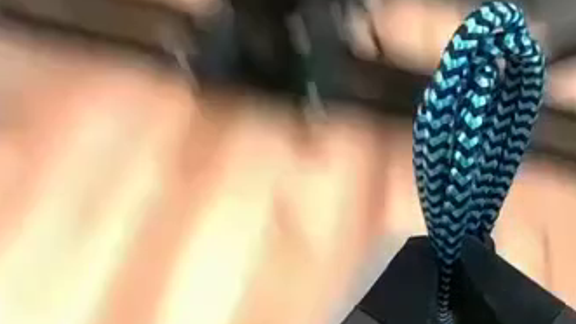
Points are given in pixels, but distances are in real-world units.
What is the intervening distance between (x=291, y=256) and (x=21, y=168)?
19.3 centimetres

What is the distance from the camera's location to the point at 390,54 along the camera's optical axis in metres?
0.495

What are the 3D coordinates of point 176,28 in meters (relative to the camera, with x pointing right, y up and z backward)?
(-0.090, 0.111, -0.493)

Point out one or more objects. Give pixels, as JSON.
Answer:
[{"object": "teal cable", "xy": [475, 107]}]

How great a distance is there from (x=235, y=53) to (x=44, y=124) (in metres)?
0.149

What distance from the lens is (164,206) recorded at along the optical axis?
0.410 meters

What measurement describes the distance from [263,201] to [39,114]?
0.176m

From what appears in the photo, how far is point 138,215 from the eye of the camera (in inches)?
15.92

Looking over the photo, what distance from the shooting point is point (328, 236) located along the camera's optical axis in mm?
405

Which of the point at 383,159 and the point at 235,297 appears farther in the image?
the point at 383,159

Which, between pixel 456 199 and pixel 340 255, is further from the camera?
pixel 340 255

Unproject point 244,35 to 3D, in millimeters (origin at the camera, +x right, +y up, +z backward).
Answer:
(-32, 100, -459)

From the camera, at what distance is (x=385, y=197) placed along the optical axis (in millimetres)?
428

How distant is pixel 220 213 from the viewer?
1.343 feet

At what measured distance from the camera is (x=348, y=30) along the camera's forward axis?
0.512 metres

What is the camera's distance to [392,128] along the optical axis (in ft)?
1.548

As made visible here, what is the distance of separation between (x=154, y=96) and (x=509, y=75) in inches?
15.87

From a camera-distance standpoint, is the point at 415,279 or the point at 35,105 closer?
the point at 415,279
